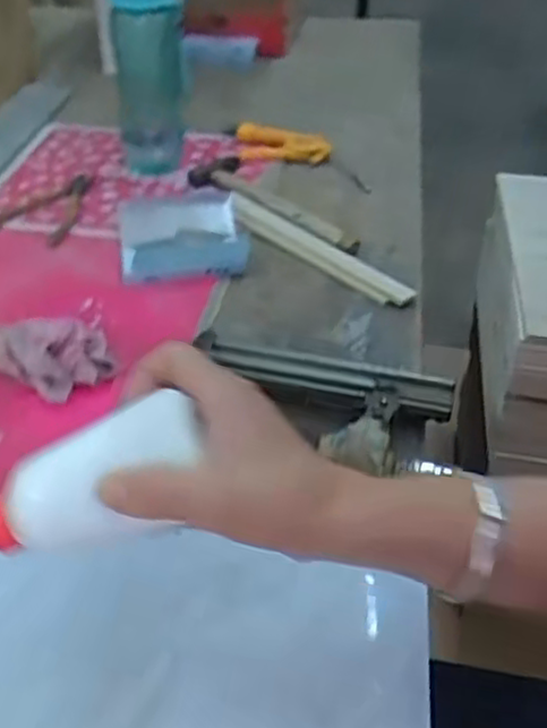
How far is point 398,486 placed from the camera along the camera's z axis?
37.7 cm

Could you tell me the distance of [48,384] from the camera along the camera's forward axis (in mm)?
633

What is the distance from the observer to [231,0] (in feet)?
4.184

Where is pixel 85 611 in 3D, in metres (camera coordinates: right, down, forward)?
(-0.113, 0.149, 0.459)

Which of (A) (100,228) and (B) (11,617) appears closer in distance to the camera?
(B) (11,617)

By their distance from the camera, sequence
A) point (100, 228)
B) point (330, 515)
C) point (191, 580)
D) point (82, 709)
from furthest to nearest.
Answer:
point (100, 228), point (191, 580), point (82, 709), point (330, 515)

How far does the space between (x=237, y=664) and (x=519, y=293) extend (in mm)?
357

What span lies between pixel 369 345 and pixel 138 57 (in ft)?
1.592

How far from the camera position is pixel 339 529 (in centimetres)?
36.1

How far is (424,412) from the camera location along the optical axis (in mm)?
597

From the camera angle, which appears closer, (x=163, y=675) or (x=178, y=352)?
(x=178, y=352)

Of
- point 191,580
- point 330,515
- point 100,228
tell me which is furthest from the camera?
point 100,228

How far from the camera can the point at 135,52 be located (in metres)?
0.918

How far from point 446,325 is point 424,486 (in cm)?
150.6

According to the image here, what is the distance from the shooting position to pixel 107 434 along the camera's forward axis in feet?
1.218

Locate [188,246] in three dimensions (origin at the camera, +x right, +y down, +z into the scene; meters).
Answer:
(-0.089, -0.123, 0.802)

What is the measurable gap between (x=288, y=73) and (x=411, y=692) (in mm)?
1090

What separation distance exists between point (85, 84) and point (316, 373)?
77.6 centimetres

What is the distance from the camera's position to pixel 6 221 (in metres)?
0.877

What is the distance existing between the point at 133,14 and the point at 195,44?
37.7 cm

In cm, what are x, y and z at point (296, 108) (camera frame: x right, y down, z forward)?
(3.7, -43.4, 131.7)

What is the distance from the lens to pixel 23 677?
1.398ft

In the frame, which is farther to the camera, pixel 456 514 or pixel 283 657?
pixel 283 657
